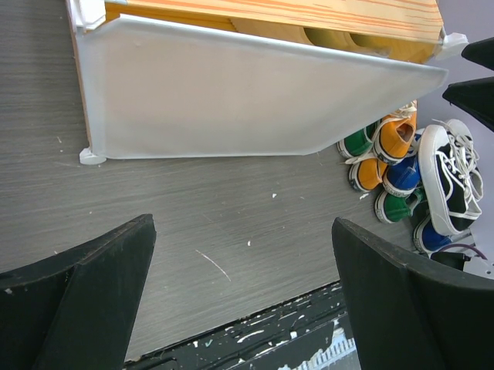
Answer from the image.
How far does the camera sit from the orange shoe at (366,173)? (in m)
I'd say 0.644 m.
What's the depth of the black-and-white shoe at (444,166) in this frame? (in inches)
The depth is 25.0 in.
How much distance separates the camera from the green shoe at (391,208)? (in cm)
Roughly 66.1 cm from the viewpoint.
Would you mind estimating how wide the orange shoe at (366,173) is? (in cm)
I'd put it at 6.8 cm.
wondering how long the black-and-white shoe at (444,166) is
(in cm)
24.2 cm end to end.
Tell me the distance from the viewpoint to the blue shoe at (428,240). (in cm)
Estimated at 69.6 cm.
